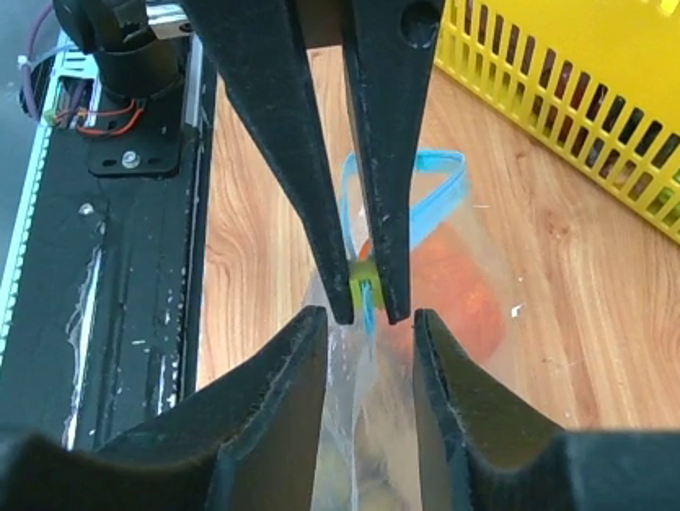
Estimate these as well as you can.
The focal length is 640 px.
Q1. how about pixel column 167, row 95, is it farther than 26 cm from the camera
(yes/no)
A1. Yes.

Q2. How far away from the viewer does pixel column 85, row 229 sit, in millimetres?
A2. 494

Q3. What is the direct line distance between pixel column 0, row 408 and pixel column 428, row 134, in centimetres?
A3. 37.3

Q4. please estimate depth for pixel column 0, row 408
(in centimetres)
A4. 43.2

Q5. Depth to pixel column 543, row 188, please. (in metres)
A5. 0.509

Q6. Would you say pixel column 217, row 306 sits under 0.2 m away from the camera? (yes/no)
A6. No.

